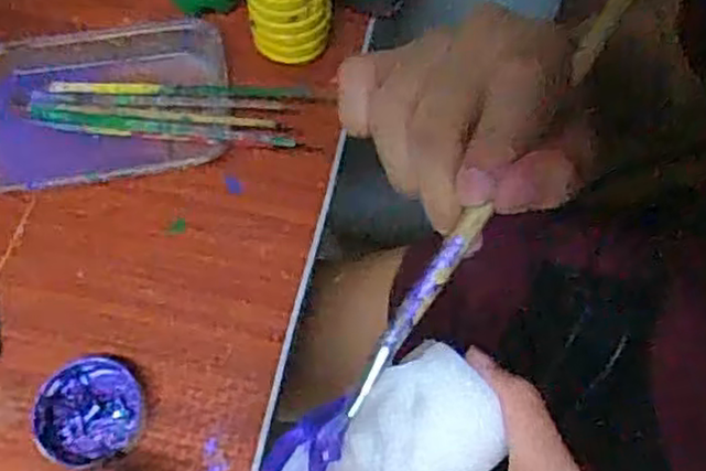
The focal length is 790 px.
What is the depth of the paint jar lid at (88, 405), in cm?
44.7
